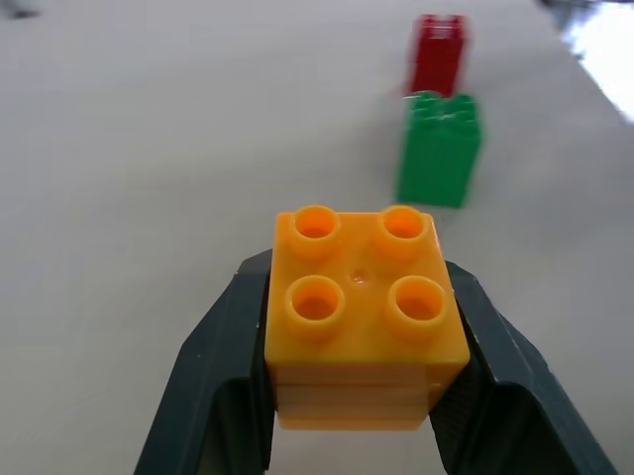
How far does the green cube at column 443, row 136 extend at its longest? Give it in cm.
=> Approximately 4.7 cm.
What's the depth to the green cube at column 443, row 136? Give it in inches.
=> Maybe 6.4 in.
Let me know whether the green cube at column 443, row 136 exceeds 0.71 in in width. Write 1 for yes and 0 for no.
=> 1
